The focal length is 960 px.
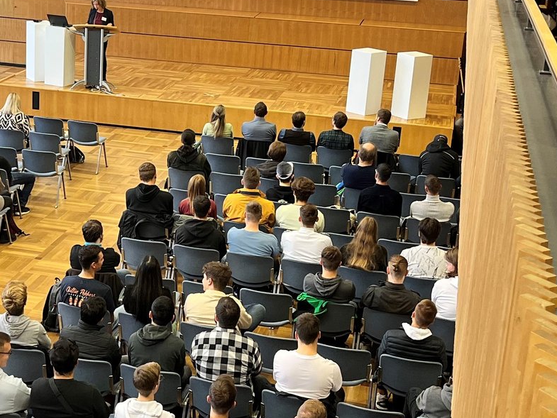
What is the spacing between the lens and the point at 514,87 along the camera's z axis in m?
3.60

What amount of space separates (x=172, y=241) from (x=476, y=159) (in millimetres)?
4515

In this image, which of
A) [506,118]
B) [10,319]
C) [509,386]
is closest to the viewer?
[509,386]

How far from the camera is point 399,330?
656 centimetres

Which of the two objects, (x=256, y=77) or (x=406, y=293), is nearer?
(x=406, y=293)

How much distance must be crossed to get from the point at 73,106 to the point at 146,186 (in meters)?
5.98

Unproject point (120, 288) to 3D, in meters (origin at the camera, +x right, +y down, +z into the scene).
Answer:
(-1.20, 0.61, 7.26)

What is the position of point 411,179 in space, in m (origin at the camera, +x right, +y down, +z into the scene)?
(1.39, -0.32, 10.62)

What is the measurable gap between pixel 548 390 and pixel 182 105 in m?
12.5

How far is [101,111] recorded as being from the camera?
14.1 meters

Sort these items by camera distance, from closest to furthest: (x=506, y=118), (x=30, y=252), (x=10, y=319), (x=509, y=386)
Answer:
(x=509, y=386) → (x=506, y=118) → (x=10, y=319) → (x=30, y=252)

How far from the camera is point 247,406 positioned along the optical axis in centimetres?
598

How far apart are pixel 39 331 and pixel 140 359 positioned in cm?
77

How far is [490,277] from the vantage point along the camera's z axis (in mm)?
2641

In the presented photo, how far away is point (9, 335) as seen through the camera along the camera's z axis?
6.17 meters

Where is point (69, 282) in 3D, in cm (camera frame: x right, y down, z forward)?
(-152, 54, 687)

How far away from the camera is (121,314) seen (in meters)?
6.71

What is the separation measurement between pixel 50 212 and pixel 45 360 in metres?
4.66

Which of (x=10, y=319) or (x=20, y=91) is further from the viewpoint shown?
(x=20, y=91)

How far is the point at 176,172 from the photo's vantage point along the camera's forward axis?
9.65 meters

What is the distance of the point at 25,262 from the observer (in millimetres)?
9193

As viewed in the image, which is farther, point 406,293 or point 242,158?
point 242,158

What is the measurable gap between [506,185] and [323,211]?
21.8ft
